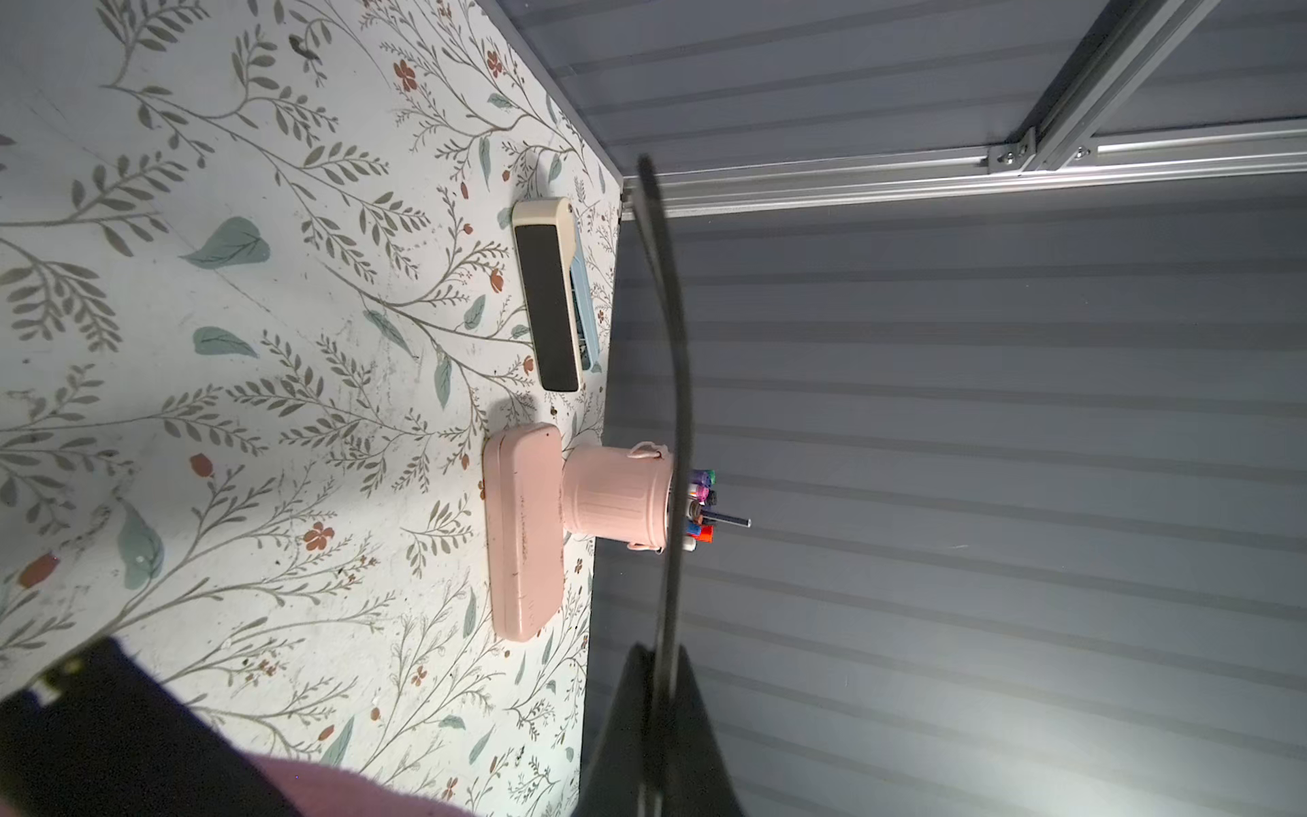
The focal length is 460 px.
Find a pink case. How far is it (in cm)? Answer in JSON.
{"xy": [524, 452], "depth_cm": 35.7}
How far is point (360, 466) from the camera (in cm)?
25.8
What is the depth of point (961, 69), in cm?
38.6
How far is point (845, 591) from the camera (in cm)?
52.5
